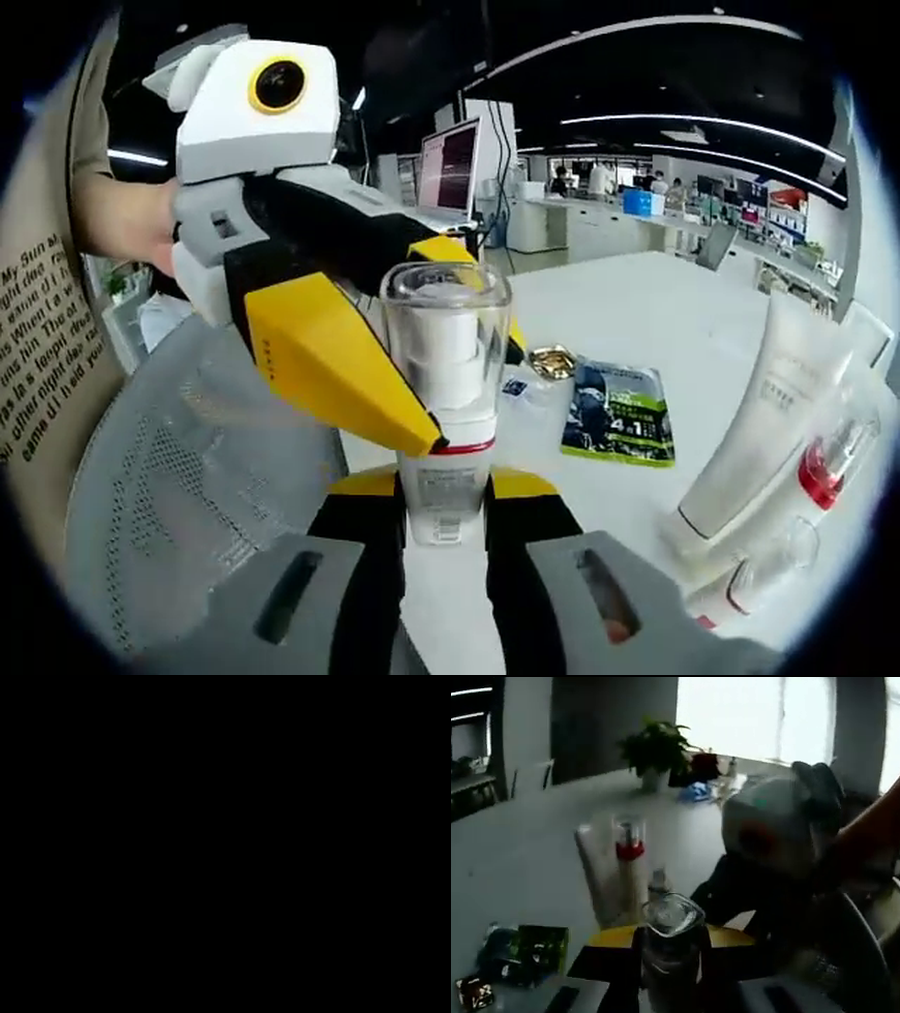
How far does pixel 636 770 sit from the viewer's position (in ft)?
3.09

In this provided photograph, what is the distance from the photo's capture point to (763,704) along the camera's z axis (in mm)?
1767

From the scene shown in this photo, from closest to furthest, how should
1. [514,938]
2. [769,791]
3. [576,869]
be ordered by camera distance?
[769,791]
[514,938]
[576,869]

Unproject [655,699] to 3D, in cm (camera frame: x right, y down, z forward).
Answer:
(-21.5, -169.0, 213.3)

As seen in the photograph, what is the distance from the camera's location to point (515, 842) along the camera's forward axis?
1.691 feet

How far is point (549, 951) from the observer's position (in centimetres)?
25.4

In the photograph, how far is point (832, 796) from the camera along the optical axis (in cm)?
10.3

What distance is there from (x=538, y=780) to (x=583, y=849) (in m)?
1.28

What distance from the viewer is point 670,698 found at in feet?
6.83

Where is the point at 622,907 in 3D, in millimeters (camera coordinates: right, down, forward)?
(-78, 94, 308)

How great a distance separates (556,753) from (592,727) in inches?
29.26

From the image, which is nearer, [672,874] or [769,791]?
[769,791]

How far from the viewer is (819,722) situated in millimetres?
1566

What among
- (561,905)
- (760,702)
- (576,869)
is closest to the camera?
(561,905)

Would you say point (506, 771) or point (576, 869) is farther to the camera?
point (506, 771)

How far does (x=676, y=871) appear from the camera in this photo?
474 millimetres

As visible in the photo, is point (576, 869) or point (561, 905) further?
point (576, 869)

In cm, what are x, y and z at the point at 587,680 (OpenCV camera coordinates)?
(-119.6, -228.6, 223.4)

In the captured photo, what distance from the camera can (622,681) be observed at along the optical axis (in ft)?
6.98

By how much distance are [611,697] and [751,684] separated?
5.641ft

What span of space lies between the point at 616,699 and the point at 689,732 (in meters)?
1.06

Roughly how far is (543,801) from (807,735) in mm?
2283

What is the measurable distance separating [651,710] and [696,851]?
232.1 centimetres
